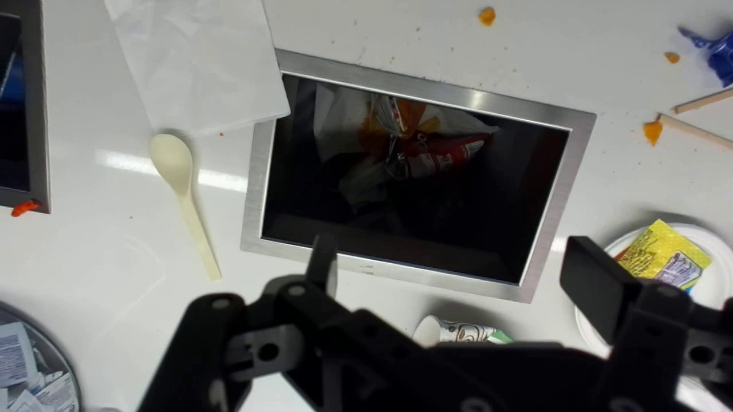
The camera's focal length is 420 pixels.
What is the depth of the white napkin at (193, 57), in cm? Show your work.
Actual size ~ 12.2 cm
Edges: (132, 73), (271, 38)
Size in pixels = sqrt((271 - 132)**2 + (73 - 38)**2) = 143 px
Distance = focal length * actual size / size in pixels = 420 * 12.2 / 143 = 35.8 cm
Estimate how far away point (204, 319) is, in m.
0.101
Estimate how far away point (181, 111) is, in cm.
36.4
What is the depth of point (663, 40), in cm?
34.0
